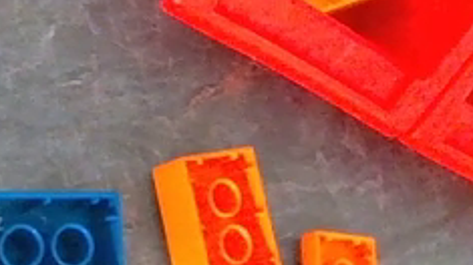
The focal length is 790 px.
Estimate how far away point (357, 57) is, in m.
0.31
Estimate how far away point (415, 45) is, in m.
0.33
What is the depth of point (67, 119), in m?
0.27
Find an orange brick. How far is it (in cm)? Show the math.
Pixel: (220, 231)
Edges: (166, 238), (268, 213)
Apparent size = √((268 - 166)² + (238 - 213)²) = 105 px
Real size ≈ 3.7 cm
Depth = focal length · real size / apparent size = 790 · 3.7 / 105 = 27.8 cm
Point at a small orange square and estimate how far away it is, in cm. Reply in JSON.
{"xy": [341, 261], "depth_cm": 30.7}
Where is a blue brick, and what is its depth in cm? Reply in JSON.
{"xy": [45, 247], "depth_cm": 23.0}
